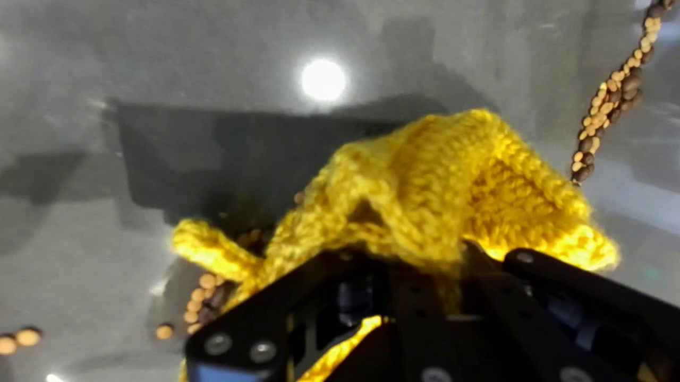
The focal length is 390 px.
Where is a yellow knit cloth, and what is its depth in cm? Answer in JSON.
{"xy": [444, 182], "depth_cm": 12.6}
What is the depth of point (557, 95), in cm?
20.8
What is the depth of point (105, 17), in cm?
11.2
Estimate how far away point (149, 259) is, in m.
0.14
